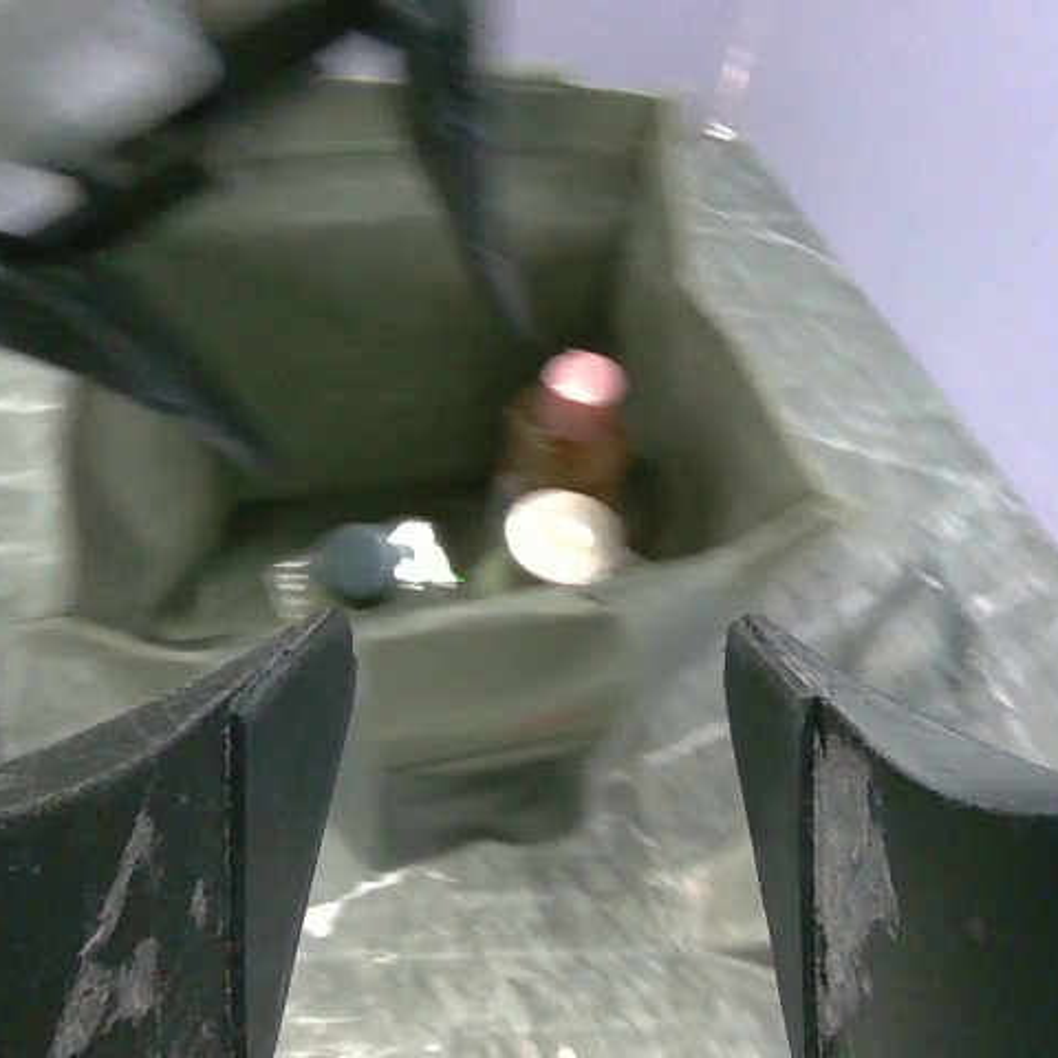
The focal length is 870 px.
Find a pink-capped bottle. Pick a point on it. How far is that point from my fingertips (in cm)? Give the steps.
Where the fingertips would meet: pixel (554, 620), depth: about 14.9 cm
Pink-capped bottle: pixel (567, 430), depth: about 40.7 cm
Ahead = object depth - fingertip depth = 40.7 - 14.9 = 25.8 cm
Right of the fingertips: about 0.1 cm
Down from the fingertips: about -6.0 cm
Straight-line distance = sqrt(ahead^2 + right^2 + down^2) = sqrt(25.8^2 + 0.1^2 + (-6.0)^2) = 26.5 cm
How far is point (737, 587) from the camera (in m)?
0.27
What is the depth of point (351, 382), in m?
0.47
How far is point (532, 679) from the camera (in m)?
0.28
